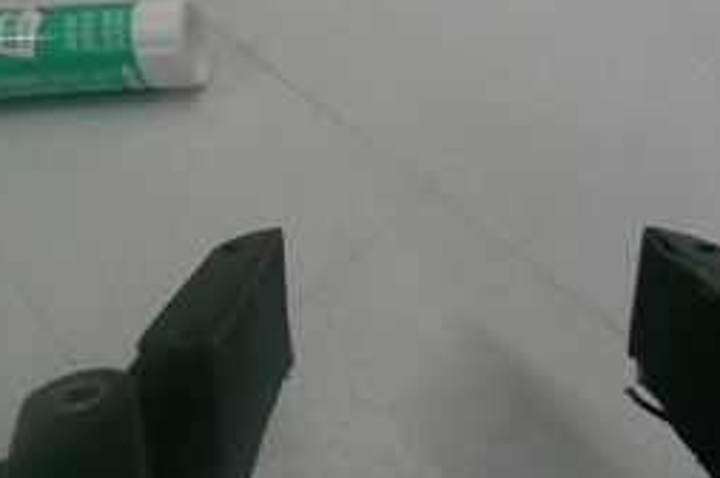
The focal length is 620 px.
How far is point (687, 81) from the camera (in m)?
0.182
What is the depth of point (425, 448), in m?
0.127
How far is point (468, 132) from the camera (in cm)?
17.4
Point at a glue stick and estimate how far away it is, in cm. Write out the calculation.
Location: (120, 46)
Edges: (22, 11), (28, 96)
Size in pixels = sqrt((28 - 22)^2 + (96 - 11)^2) = 85 px
True size ≈ 2.3 cm
Depth = focal length * true size / size in pixels = 620 * 2.3 / 85 = 16.8 cm
